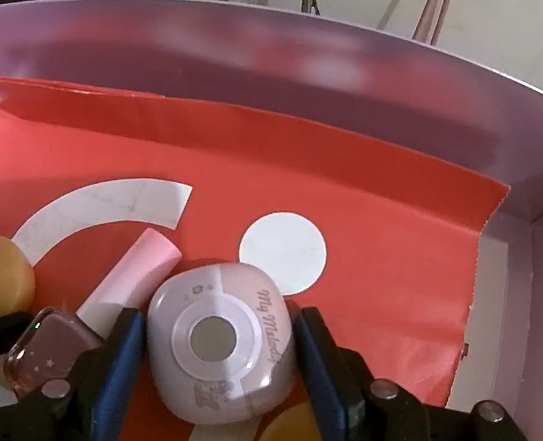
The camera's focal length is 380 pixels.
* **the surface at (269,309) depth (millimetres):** 107
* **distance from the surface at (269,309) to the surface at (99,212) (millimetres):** 86
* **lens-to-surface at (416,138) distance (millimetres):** 129
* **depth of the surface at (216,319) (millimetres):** 104
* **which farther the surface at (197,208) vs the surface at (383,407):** surface at (197,208)
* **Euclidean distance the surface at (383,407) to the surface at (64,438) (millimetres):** 67
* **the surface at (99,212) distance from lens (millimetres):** 146
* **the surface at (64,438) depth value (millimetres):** 59
